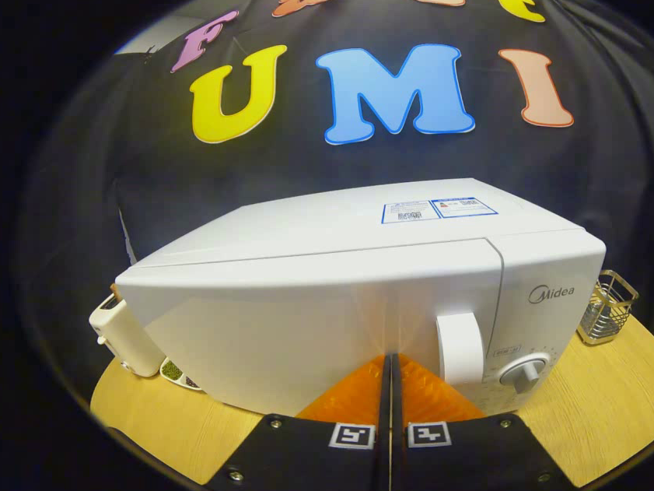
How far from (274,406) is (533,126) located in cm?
74.6

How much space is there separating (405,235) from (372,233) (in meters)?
0.022

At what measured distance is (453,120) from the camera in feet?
1.444

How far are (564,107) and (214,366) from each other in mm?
852

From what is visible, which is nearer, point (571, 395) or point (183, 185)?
point (571, 395)

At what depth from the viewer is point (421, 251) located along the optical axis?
11.8 centimetres

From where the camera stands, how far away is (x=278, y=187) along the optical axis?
0.599 m

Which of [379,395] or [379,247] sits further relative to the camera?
[379,247]

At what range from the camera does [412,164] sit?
1.653 ft

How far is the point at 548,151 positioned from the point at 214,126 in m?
0.854

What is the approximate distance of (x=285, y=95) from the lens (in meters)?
0.516

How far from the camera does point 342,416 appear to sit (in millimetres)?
77

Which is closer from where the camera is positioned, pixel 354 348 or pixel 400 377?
pixel 400 377

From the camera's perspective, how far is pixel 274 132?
0.555 m

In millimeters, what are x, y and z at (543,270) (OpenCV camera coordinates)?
(102, 13, 89)

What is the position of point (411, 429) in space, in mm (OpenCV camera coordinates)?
(22, 68, 58)

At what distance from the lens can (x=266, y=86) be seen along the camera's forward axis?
1.696ft

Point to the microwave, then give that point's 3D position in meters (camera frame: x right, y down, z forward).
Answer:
(357, 293), at (0.014, 0.026, 0.116)
